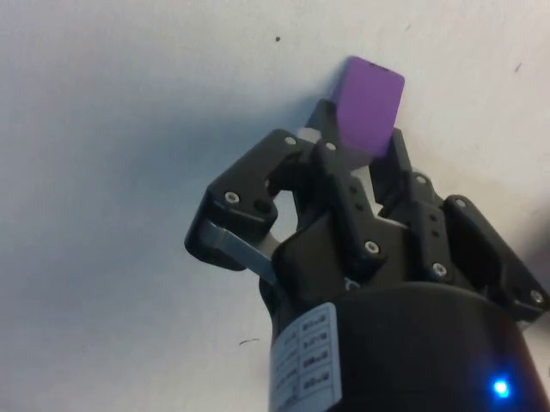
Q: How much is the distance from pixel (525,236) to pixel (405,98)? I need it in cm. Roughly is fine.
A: 12 centimeters
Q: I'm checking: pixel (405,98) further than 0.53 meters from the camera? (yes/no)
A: no
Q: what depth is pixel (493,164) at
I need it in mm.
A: 281 millimeters
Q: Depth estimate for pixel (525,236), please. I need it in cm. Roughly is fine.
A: 31 centimeters
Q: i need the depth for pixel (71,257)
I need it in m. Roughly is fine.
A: 0.32 meters
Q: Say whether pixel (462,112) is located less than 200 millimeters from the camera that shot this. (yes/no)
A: no
